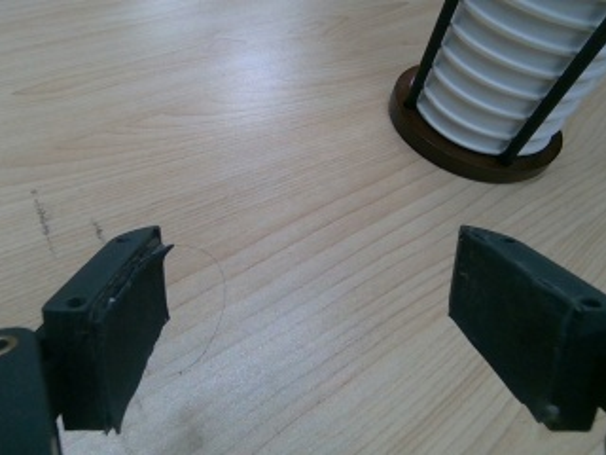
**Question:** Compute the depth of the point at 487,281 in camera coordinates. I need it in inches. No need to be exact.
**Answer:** ~4 inches

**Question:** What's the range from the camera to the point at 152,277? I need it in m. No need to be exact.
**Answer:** ~0.09 metres

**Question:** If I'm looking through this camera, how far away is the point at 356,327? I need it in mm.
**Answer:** ~179 millimetres

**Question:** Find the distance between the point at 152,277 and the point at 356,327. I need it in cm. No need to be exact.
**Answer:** ~11 centimetres

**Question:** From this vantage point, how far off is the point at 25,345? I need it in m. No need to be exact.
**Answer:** ~0.06 metres

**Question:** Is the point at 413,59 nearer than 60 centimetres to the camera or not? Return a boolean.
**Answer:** True

